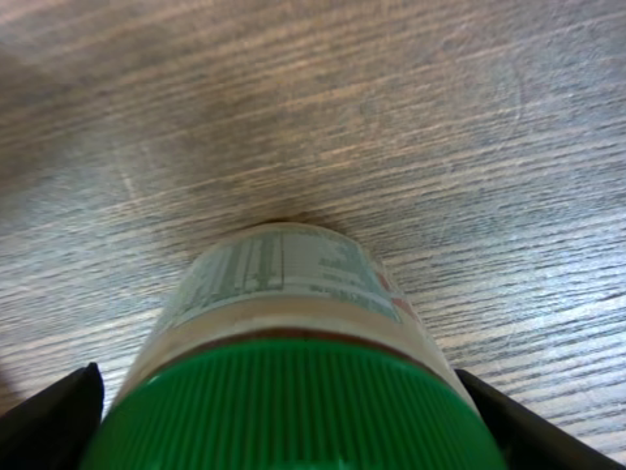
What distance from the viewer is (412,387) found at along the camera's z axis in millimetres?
65

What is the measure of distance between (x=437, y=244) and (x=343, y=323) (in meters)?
0.060

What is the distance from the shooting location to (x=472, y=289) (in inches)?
4.98

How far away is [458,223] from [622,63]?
0.177 ft

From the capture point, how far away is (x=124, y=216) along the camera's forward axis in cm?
11.3

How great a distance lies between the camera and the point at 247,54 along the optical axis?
10.3 centimetres

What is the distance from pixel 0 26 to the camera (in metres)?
0.096

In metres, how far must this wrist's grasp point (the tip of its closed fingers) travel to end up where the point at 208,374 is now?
0.038

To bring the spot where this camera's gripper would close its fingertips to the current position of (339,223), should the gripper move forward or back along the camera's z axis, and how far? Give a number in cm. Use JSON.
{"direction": "forward", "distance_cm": 2.3}

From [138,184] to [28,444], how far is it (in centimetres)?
6.7

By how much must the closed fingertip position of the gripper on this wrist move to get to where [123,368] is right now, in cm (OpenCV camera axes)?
(-5.0, 0.7, 3.3)

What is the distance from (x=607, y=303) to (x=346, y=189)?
0.277 feet

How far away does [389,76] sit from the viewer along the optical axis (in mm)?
107

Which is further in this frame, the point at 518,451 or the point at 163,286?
the point at 163,286

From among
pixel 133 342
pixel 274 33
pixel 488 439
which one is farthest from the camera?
pixel 133 342

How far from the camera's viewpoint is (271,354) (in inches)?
2.44

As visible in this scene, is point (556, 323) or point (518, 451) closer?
point (518, 451)

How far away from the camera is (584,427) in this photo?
0.474 ft

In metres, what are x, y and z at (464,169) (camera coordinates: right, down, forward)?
(0.040, -0.017, 0.116)

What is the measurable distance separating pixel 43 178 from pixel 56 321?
0.044 m

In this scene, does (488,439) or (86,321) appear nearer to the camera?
(488,439)

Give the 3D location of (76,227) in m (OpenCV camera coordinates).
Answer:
(-0.066, -0.002, 0.113)

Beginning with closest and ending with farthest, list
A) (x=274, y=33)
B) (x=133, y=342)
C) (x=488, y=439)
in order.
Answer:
(x=488, y=439) → (x=274, y=33) → (x=133, y=342)

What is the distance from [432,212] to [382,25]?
49mm

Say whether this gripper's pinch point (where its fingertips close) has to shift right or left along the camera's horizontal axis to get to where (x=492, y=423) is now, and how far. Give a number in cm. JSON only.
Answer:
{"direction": "right", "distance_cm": 4.1}

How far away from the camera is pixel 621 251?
4.96 inches

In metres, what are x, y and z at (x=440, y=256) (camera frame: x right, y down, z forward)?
(0.035, 0.006, 0.123)
